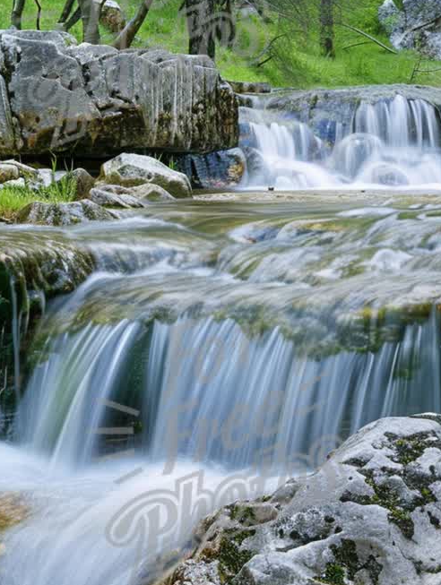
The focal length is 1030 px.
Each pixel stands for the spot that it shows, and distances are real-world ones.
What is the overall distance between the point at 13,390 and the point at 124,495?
5.35ft

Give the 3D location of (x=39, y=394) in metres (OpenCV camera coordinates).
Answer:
(-1.00, 0.57, 5.78)

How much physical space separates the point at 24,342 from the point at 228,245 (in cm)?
165

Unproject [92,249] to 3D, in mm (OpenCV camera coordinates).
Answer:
(-803, -268, 6607)

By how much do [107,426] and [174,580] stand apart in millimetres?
2294

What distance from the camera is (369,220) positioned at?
7130mm

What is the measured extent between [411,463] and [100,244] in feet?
12.3

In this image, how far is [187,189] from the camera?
10.00 metres

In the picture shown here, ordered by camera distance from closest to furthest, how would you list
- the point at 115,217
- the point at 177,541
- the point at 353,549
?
the point at 353,549, the point at 177,541, the point at 115,217

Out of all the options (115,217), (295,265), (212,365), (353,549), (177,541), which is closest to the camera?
(353,549)

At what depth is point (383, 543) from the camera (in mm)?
3086

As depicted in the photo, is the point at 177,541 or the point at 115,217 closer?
the point at 177,541

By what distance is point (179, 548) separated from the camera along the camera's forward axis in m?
3.82

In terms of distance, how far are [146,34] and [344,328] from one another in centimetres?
1552

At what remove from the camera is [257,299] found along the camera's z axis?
561 centimetres

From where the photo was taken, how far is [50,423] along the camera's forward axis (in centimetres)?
561

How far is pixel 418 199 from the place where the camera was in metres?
8.74

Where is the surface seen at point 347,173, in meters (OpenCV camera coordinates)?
(1.44, -1.35, 11.76)

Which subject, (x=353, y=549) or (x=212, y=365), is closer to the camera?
(x=353, y=549)

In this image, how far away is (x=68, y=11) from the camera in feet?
44.5

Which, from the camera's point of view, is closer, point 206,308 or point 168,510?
point 168,510

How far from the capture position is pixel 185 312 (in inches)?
224

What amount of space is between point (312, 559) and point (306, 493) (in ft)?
0.95
